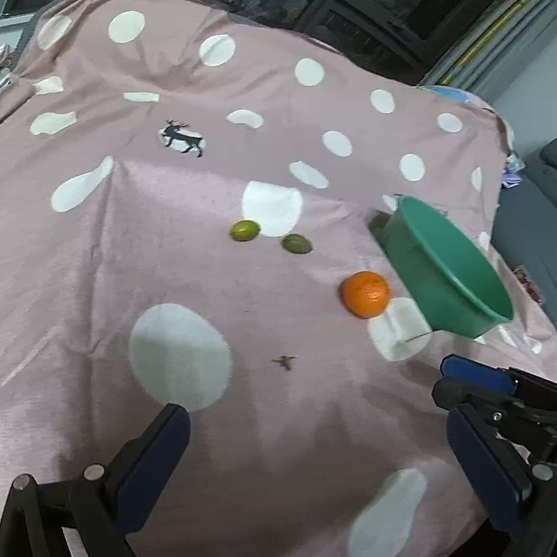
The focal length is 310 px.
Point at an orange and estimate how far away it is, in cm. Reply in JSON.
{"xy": [366, 291], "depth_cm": 26.7}
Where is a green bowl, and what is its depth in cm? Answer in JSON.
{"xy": [458, 291], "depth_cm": 27.5}
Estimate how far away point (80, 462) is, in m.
0.088
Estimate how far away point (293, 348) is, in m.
0.225
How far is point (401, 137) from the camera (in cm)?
62.8
